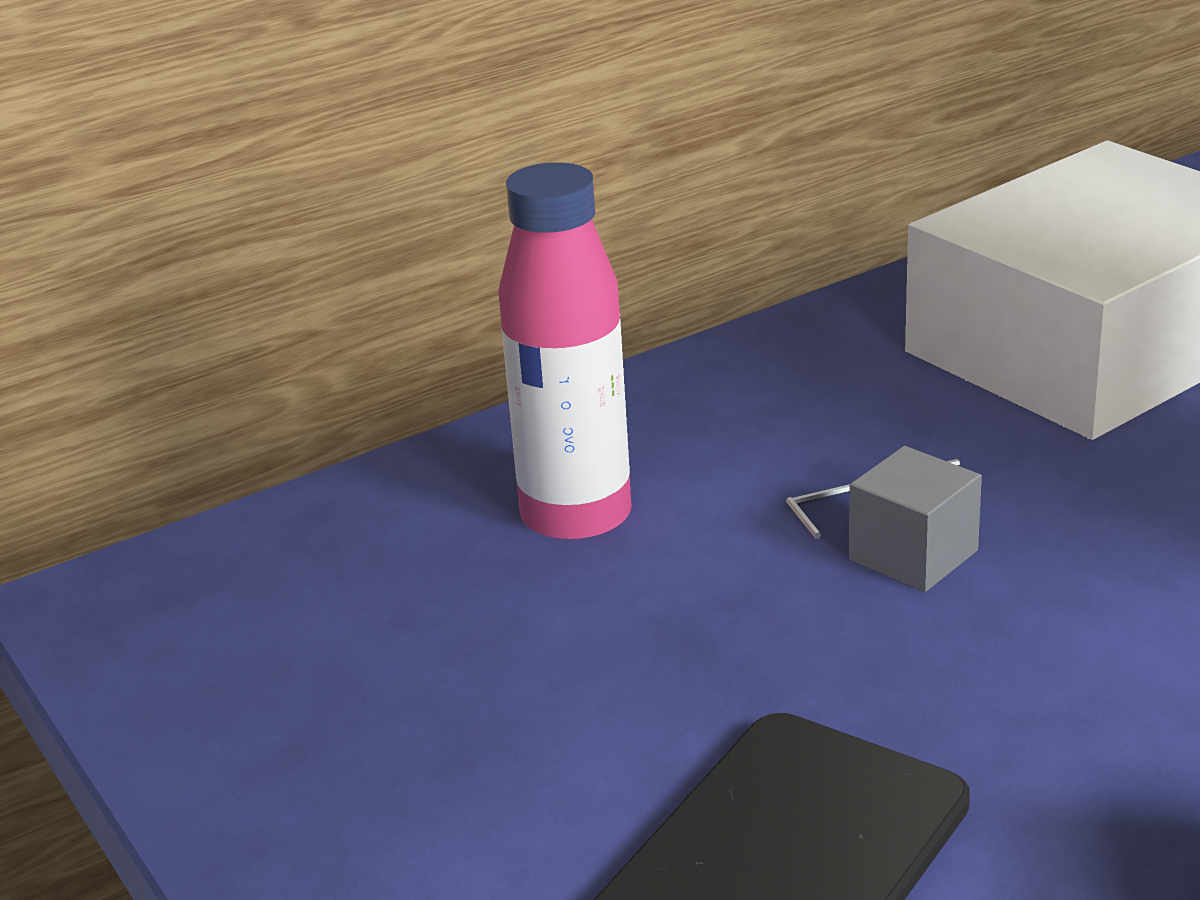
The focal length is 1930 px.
The picture puts the point at 528,281 at a depth of 66.7 cm.
Depth comparison of the box at 1066,288 and the point at 766,744: the farther is the box at 1066,288.
Of the point at 971,355 and the cube at 914,517, the one with the larger depth is the point at 971,355.
Between the bottle at 563,357 and the point at 597,41, the one lying at greater depth is the point at 597,41.
Looking through the camera, the point at 906,813 is about 56.6 cm away.
Going straight from the cube at 914,517 to the box at 1066,288 covers 13.1 cm.
The distance of the bottle at 563,357 from the point at 906,813 is about 20.4 cm.
The point at 484,403 is at a depth of 121.5 cm.
